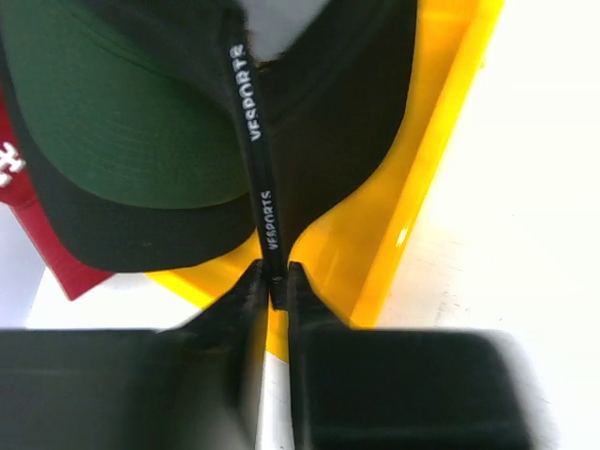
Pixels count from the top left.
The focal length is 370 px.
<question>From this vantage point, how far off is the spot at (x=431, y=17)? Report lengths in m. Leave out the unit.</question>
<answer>0.237</answer>
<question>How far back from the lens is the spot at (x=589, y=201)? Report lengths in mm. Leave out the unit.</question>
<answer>198</answer>
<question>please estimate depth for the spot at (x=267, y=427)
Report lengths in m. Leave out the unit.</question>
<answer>0.264</answer>
